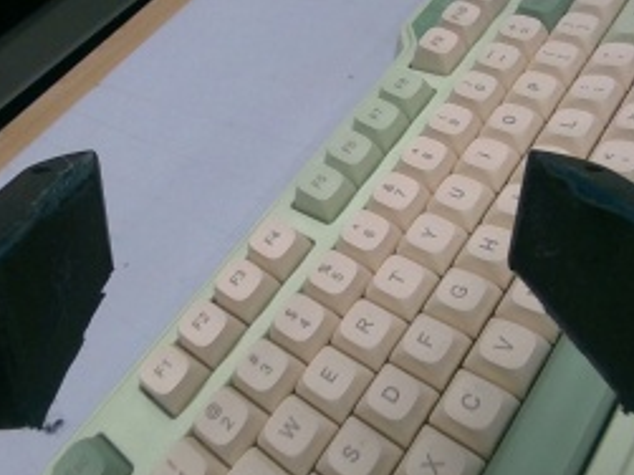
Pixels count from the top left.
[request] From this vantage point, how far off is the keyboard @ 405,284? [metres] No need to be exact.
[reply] 0.17 metres
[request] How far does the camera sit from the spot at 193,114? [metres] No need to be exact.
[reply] 0.33 metres
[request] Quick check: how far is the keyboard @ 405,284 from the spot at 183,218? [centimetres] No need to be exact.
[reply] 14 centimetres
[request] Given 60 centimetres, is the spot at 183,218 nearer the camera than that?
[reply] Yep
